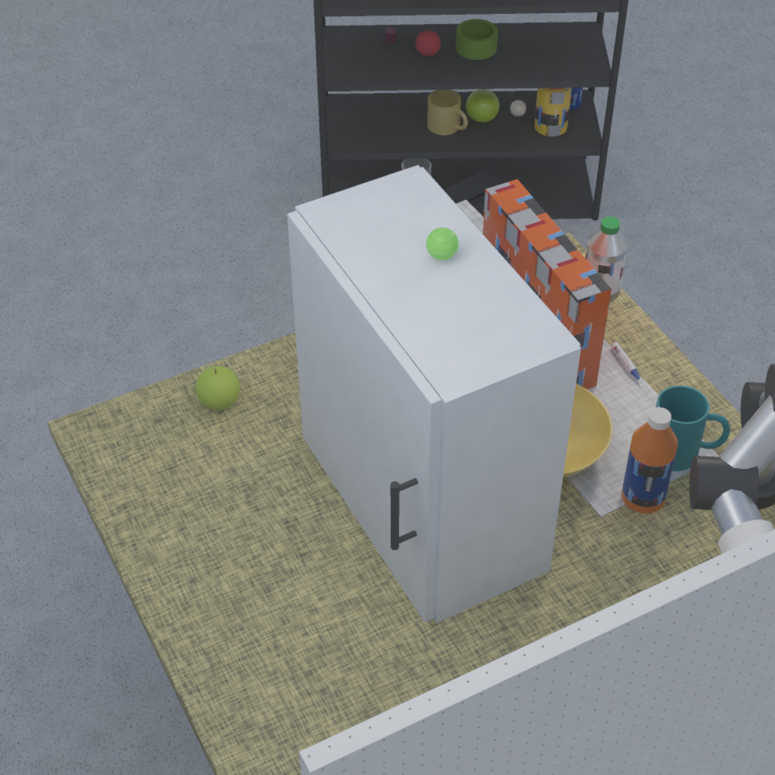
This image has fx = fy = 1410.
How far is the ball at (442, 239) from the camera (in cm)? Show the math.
Physical size ≈ 3.9 cm
Endpoints: (442, 227), (442, 260)
Size in pixels = 260 - 227 = 33 px
Depth = focal length · physical size / size in pixels = 1410 · 3.9 / 33 = 166.6 cm
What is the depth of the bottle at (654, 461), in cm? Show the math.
Physical size ≈ 6.1 cm
Endpoints: (628, 455), (672, 465)
Size in pixels = √((672 - 628)² + (465 - 455)²) = 45 px
Depth = focal length · physical size / size in pixels = 1410 · 6.1 / 45 = 191.1 cm
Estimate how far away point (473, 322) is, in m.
1.660
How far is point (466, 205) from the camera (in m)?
2.488
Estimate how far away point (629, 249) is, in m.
3.440
